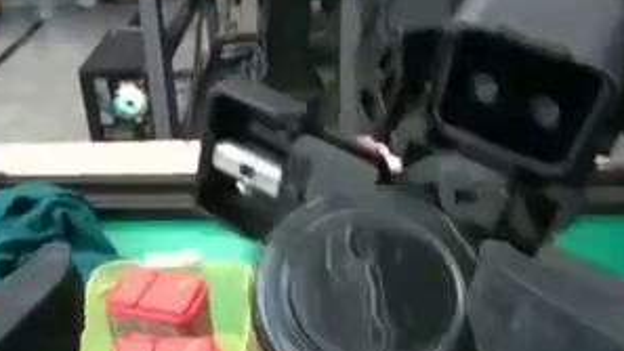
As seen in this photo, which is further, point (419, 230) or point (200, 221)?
point (200, 221)

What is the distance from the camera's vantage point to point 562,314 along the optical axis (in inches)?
3.40

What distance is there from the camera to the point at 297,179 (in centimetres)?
21.3

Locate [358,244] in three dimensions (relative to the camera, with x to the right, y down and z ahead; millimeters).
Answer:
(8, 13, 132)

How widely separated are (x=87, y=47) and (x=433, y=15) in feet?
12.519

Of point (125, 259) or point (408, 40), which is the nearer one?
point (408, 40)

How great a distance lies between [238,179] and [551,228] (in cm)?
10.5

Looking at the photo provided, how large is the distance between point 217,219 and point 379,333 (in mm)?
147

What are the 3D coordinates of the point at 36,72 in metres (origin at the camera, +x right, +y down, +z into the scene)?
(-1.491, -0.559, 3.504)

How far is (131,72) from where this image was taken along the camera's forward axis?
89.99 inches

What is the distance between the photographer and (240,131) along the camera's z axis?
0.800 ft

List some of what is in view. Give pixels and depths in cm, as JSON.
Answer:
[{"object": "black cap", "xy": [358, 305], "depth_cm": 12.6}]

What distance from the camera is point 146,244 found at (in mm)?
663

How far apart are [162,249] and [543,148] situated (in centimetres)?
49.9

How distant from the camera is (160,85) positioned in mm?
1928

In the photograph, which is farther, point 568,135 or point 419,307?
point 568,135

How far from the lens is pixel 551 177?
217mm

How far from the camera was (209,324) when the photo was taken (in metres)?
0.473
